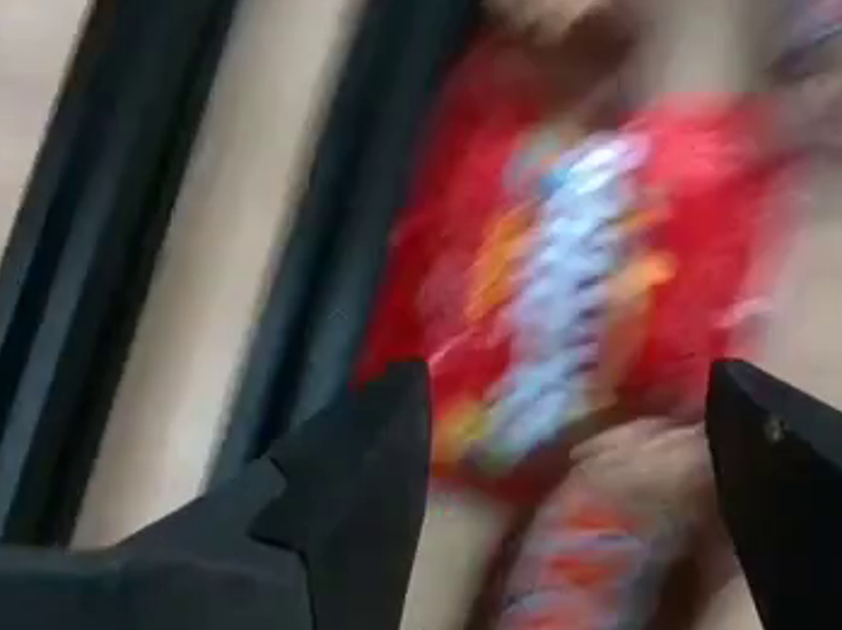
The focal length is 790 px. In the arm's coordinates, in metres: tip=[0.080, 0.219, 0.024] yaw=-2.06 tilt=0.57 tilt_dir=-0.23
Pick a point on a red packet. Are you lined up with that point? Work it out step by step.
Red packet: pixel (575, 293)
Going straight down, the gripper lands at: (592, 404)
Gap right in the picture: about -0.003 m
Gap up in the picture: about 0.020 m
Picture right, in the arm's axes = (cos(yaw), sin(yaw)) = (cos(-2.06), sin(-2.06)) = (-0.470, -0.883)
Picture up, in the arm's axes = (-sin(yaw), cos(yaw)) = (0.883, -0.470)
Move = gap right * picture right + gap up * picture up = -0.003 * (-0.470, -0.883) + 0.020 * (0.883, -0.470) = (0.019, -0.007) m
Goal = tip + move = (0.080, 0.219) + (0.019, -0.007) = (0.099, 0.212) m
Distance to move = sqrt(0.019^2 + (-0.007)^2) = 0.02025 m
Lined up (within 0.02 m)? 0.02025 >= 0.02, so no
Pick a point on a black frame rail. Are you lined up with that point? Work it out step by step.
Black frame rail: pixel (346, 162)
Going straight down, the gripper lands at: (592, 404)
Gap right in the picture: about -0.045 m
Gap up in the picture: about 0.045 m
Picture right, in the arm's axes = (cos(yaw), sin(yaw)) = (cos(-2.06), sin(-2.06)) = (-0.470, -0.883)
Picture up, in the arm's axes = (-sin(yaw), cos(yaw)) = (0.883, -0.470)
Move = gap right * picture right + gap up * picture up = -0.045 * (-0.470, -0.883) + 0.045 * (0.883, -0.470) = (0.061, 0.019) m
Goal = tip + move = (0.080, 0.219) + (0.061, 0.019) = (0.141, 0.238) m
Distance to move = sqrt(0.061^2 + 0.019^2) = 0.064 m
Lined up (within 0.02 m)? 0.064 >= 0.02, so no
